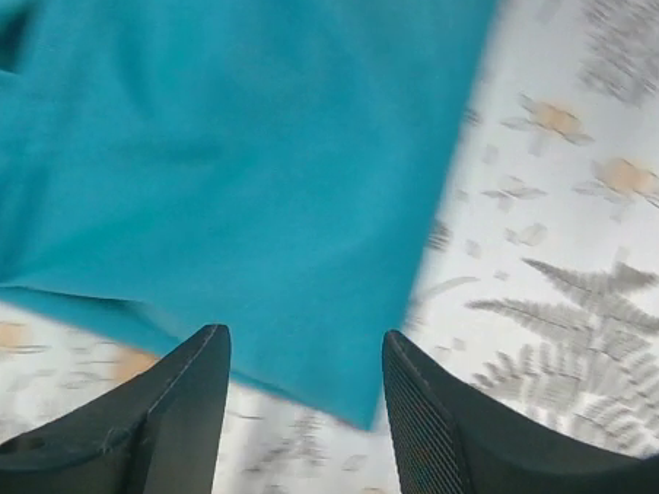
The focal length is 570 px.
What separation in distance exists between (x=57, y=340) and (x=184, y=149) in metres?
0.093

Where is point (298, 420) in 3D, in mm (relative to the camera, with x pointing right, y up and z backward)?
(-12, -67, -217)

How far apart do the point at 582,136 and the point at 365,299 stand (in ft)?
0.354

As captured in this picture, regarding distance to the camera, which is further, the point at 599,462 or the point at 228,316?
the point at 228,316

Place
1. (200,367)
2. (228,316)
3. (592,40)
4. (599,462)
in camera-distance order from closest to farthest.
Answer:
(599,462) < (200,367) < (228,316) < (592,40)

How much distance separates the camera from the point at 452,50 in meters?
0.226

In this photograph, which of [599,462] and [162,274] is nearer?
[599,462]

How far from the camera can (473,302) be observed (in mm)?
221

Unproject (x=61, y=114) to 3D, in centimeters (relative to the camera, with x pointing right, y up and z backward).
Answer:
(-10.9, 5.4, -23.0)

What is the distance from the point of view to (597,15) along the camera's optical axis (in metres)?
0.237

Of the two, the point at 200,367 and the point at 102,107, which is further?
the point at 102,107

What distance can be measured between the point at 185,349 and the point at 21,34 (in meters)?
0.177

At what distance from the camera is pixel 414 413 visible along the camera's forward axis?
0.100 metres

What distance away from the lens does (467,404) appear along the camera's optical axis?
0.306ft

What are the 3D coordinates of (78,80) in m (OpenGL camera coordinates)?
(-0.102, 0.067, -0.230)

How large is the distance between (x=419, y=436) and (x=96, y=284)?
156 millimetres

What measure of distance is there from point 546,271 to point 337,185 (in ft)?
0.283

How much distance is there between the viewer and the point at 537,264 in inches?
8.74

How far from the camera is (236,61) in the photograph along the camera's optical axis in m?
0.227

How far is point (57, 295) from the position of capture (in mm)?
219

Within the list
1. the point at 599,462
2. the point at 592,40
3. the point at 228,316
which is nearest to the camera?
the point at 599,462

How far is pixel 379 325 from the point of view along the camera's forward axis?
0.213 meters

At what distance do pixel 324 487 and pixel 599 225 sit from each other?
14.5 cm
